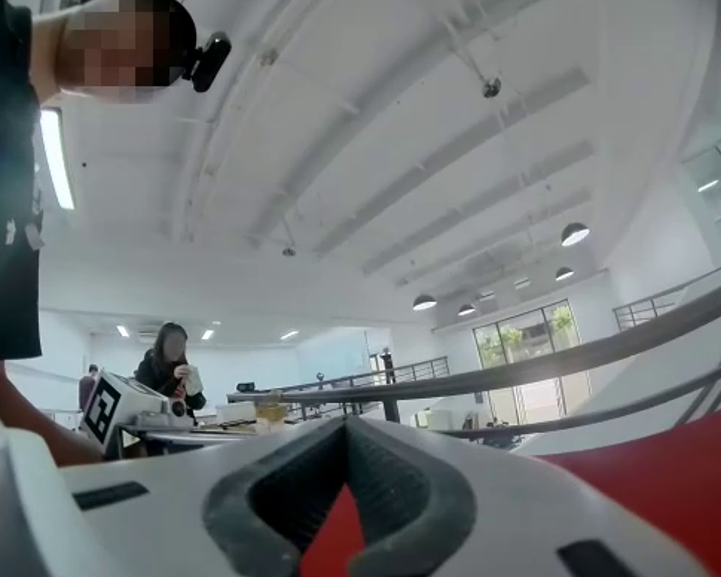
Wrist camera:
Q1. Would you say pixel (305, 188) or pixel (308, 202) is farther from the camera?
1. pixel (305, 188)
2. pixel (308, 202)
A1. 2

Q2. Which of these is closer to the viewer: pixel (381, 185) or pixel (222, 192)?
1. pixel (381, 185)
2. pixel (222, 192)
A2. 2

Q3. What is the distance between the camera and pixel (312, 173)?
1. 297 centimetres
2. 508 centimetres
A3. 1

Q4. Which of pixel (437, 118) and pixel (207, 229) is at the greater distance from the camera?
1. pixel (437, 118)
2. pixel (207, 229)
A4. 2

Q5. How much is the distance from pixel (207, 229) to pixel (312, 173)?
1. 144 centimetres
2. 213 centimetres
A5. 2

